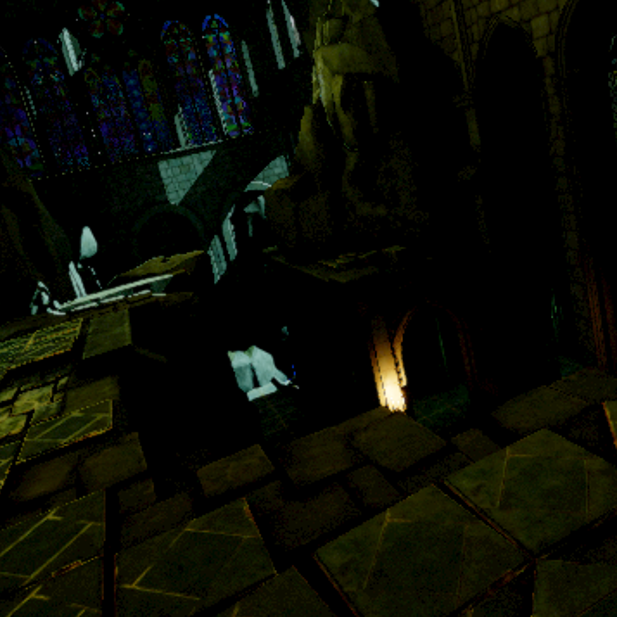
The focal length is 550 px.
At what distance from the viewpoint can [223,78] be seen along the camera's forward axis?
5537 centimetres

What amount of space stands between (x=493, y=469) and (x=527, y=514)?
1.94ft

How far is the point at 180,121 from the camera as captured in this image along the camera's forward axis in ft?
95.3

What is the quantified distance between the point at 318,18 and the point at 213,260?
52.2 feet

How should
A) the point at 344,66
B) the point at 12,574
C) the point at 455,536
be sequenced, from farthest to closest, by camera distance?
the point at 344,66, the point at 12,574, the point at 455,536

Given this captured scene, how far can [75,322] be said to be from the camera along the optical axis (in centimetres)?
1457

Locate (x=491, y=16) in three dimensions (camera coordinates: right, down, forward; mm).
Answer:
(4672, -7462, 13106)

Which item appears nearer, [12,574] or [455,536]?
[455,536]

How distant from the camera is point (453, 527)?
13.6ft

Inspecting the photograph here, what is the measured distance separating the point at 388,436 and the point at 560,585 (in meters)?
2.46

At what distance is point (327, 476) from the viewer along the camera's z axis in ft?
17.2

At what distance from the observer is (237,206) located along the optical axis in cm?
3128

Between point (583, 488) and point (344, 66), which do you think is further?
point (344, 66)

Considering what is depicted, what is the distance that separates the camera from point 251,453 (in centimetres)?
603

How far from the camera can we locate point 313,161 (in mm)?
18249

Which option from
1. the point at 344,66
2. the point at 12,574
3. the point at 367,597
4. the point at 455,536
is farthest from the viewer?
the point at 344,66

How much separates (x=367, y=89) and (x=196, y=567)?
14.8m

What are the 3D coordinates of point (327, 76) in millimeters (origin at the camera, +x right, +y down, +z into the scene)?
(631, -7479, 17030)

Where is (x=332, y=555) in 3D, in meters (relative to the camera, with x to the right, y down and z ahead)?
(0.19, 1.76, 4.21)

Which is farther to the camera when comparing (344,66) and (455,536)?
(344,66)

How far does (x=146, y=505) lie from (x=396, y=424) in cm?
260

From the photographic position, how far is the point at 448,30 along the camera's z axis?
48.7ft

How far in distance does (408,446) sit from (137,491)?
2.86 metres
